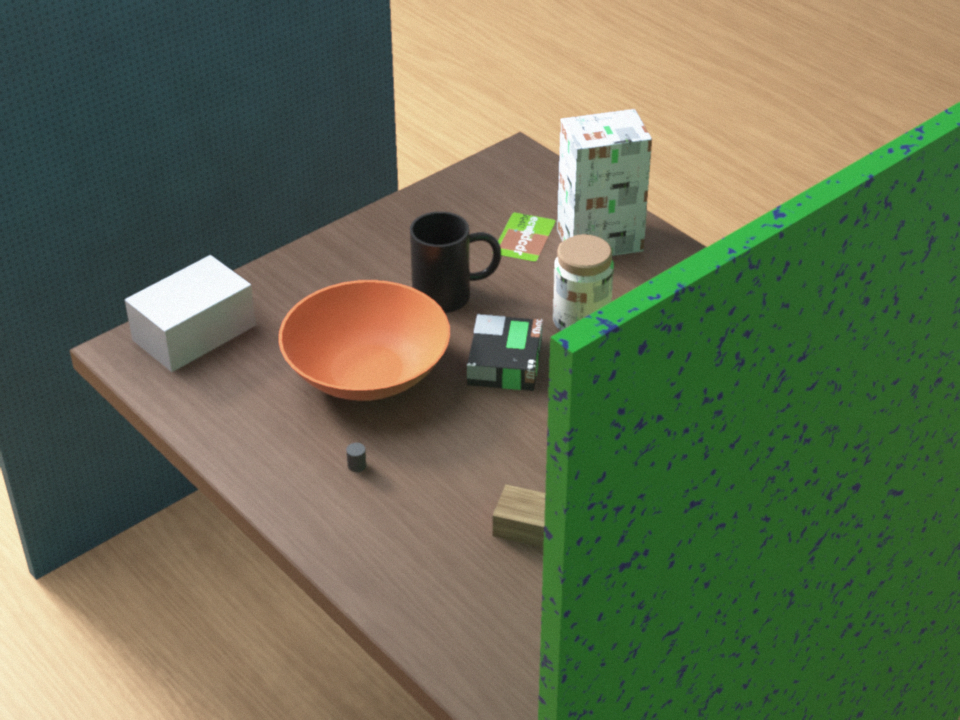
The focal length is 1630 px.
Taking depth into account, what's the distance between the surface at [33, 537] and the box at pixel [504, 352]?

Around 0.90 meters.

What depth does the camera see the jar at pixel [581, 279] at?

The jar at pixel [581, 279] sits about 1.74 meters away.

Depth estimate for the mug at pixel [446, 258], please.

Looks like 1.78 meters.

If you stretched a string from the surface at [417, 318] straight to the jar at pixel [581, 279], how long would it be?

It comes to 0.18 meters.

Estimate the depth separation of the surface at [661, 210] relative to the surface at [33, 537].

0.73 meters farther.

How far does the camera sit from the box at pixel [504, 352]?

Approximately 1.73 meters.

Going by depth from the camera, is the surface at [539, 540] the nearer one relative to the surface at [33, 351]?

yep

